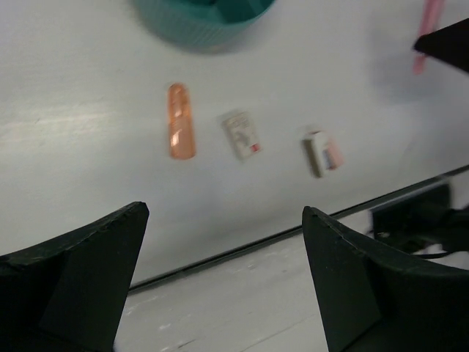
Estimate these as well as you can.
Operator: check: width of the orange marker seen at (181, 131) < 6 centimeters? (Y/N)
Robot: Y
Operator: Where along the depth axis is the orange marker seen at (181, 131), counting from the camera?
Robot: about 32.8 centimeters
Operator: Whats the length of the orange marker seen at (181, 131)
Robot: about 8.5 centimeters
